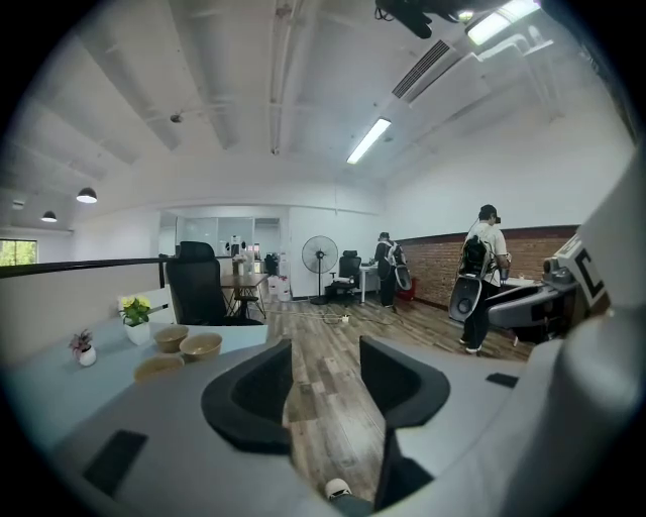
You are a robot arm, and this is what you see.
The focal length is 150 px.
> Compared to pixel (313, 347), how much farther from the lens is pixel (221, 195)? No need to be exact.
4 ft
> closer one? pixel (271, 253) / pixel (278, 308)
Pixel (278, 308)
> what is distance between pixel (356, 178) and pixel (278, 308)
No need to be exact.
12 ft
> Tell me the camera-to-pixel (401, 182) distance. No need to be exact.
10 ft
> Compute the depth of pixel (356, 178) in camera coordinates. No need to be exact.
12 ft
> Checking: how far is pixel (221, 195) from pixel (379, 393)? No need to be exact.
12 ft
